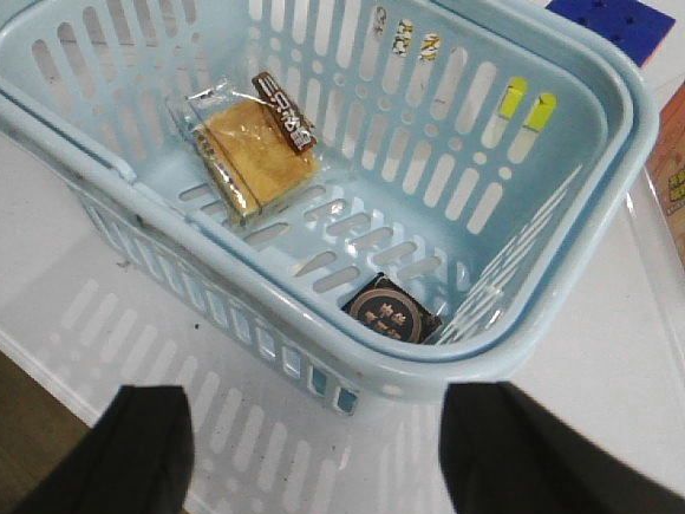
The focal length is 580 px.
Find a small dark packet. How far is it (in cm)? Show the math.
Position in the image: (382, 306)
Edges: (360, 289), (424, 339)
Apparent size = sqrt((424 - 360)**2 + (339 - 289)**2) = 81 px
True size ~ 5.4 cm
Depth = focal length * true size / apparent size = 580 * 5.4 / 81 = 38.7 cm
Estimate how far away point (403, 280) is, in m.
0.434
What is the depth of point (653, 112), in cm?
28.1
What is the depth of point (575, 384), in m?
0.410
